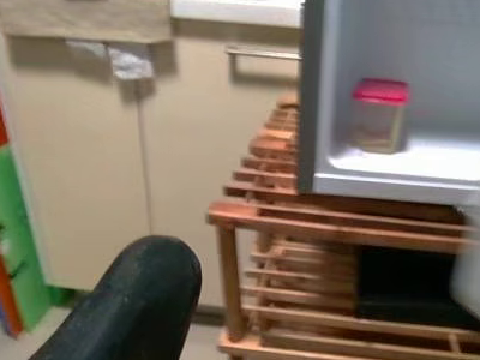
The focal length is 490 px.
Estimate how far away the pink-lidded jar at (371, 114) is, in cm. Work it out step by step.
True span ≈ 6.0 cm
Opposite edges: (353, 113), (405, 118)
Apparent span = √((405 − 353)² + (118 − 113)²) = 52 px
Distance = focal length × true span / apparent span = 490 × 6.0 / 52 = 56.5 cm
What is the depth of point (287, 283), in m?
0.770
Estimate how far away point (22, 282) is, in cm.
114.4
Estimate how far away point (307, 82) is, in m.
0.496
